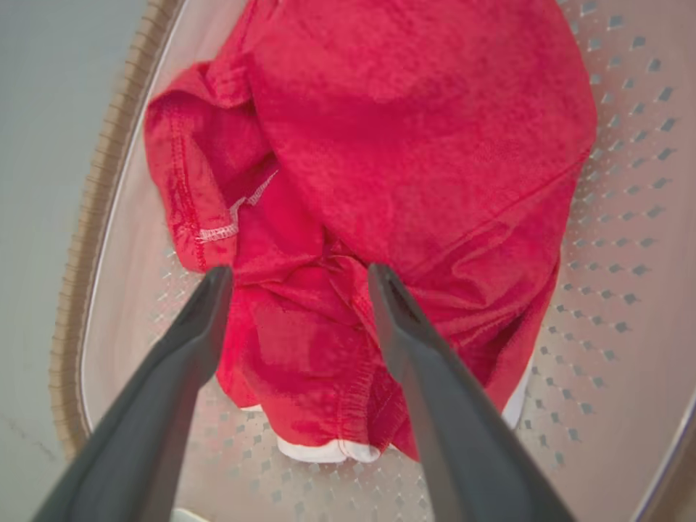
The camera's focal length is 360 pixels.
depth difference (the spot at pixel (x=597, y=181) farther than the spot at pixel (x=620, y=380)) ... 1.4 in.
depth difference (the spot at pixel (x=174, y=87) farther than the spot at pixel (x=665, y=279)) ... 1.1 in.
depth difference (the spot at pixel (x=259, y=298) farther than the spot at pixel (x=663, y=280)) ... 2.9 in.
the spot at pixel (x=28, y=101) distance from viewpoint ... 13.2 in.
Distance (the spot at pixel (x=259, y=298), the spot at pixel (x=597, y=181)) ... 7.3 in.
dist the spot at pixel (x=665, y=279) to the spot at pixel (x=28, y=101) ... 21.0 in.
